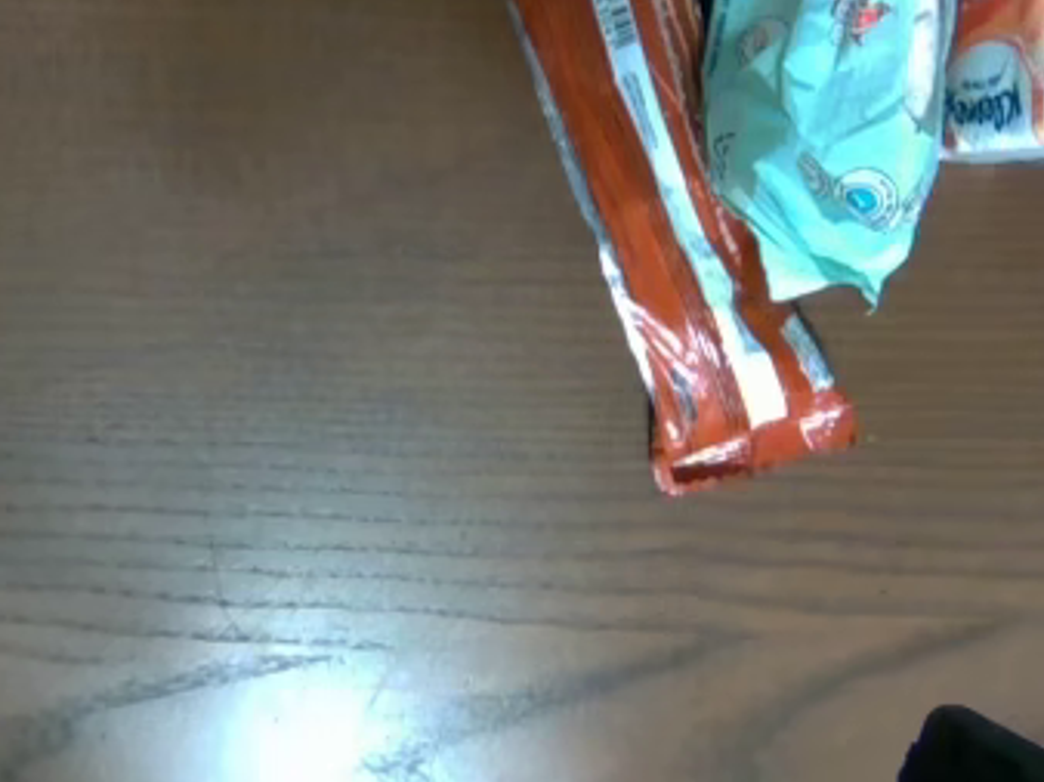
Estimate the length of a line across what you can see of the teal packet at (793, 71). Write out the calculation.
True span ~ 4.8 cm
Opposite edges: (705, 69), (940, 76)
Span in the image = sqrt((940 - 705)**2 + (76 - 69)**2) = 235 px
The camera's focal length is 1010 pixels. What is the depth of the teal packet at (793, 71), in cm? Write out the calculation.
Depth = focal length * true span / span in the image = 1010 * 4.8 / 235 = 20.6 cm
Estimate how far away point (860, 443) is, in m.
0.275
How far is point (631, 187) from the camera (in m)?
0.230
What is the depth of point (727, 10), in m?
0.218
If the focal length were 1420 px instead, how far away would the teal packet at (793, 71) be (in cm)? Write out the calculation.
Depth = focal length * true span / span in the image = 1420 * 4.8 / 235 = 29.0 cm
